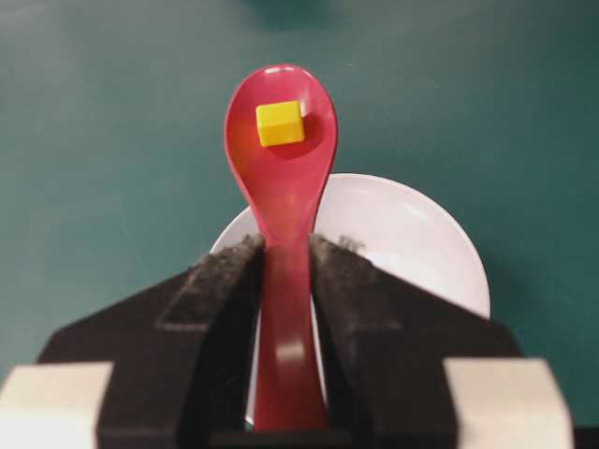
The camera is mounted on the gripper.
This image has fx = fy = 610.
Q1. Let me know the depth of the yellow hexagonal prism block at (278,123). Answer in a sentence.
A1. Along the camera's viewing axis, the yellow hexagonal prism block at (278,123) is 179 mm out.

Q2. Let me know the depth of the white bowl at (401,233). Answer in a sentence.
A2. Along the camera's viewing axis, the white bowl at (401,233) is 349 mm out.

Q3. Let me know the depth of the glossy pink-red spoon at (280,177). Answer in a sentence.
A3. Along the camera's viewing axis, the glossy pink-red spoon at (280,177) is 178 mm out.

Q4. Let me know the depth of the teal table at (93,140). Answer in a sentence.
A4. Along the camera's viewing axis, the teal table at (93,140) is 481 mm out.

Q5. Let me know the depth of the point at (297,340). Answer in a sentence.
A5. Along the camera's viewing axis, the point at (297,340) is 153 mm out.

